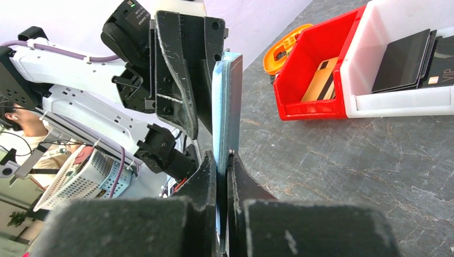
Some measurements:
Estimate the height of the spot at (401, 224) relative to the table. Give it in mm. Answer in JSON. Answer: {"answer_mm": 0}
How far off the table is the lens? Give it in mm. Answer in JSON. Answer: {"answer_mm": 276}
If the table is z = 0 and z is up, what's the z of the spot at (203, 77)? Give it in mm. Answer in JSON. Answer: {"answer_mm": 218}
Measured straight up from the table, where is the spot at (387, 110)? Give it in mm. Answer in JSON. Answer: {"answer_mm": 35}
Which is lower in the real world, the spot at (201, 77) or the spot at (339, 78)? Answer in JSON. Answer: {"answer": "spot at (339, 78)"}
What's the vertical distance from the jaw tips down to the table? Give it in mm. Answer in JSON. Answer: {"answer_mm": 197}
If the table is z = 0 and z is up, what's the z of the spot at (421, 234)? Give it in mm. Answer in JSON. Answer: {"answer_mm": 0}
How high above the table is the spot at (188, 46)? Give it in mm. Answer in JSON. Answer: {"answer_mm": 242}
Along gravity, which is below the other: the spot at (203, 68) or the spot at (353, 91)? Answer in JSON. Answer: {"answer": "spot at (353, 91)"}
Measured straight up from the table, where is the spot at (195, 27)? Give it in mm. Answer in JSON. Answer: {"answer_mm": 249}
